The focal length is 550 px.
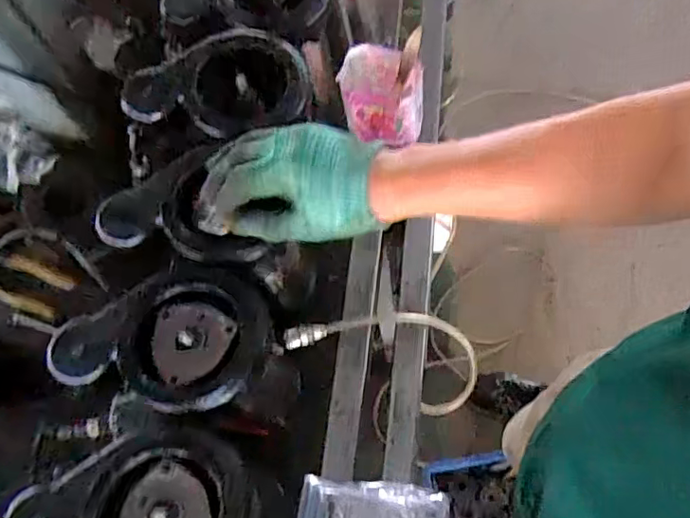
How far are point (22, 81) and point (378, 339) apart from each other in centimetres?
44.0

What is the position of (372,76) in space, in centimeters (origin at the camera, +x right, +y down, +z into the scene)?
(3.8, -21.7, 68.5)

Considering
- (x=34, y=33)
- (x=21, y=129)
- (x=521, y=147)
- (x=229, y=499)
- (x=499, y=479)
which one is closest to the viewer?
(x=521, y=147)

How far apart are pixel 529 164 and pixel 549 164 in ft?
0.049

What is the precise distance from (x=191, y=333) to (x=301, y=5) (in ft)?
1.211

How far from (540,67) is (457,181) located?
1.083m

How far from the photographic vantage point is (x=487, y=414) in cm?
122.0

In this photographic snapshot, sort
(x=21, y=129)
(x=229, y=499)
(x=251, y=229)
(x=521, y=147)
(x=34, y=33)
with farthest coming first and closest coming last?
1. (x=21, y=129)
2. (x=34, y=33)
3. (x=229, y=499)
4. (x=251, y=229)
5. (x=521, y=147)

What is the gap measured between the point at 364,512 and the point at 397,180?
33.1cm

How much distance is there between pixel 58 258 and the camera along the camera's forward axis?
0.690 m

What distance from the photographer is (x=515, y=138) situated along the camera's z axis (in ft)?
1.394

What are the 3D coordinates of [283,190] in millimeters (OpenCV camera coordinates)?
(-43, -51, 436)

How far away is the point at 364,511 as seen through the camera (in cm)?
54.0

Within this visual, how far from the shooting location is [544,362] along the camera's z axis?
1.352 metres

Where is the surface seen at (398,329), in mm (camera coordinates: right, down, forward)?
(64, 82, 628)

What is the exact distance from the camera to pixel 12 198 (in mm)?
723

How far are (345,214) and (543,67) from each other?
1.117m

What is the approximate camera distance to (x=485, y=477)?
1165mm

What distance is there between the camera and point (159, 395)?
0.443 metres

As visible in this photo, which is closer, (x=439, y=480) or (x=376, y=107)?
(x=376, y=107)

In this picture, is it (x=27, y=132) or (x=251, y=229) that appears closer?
(x=251, y=229)

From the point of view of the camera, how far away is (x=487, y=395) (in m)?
1.253

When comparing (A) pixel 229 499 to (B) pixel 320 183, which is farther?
(A) pixel 229 499
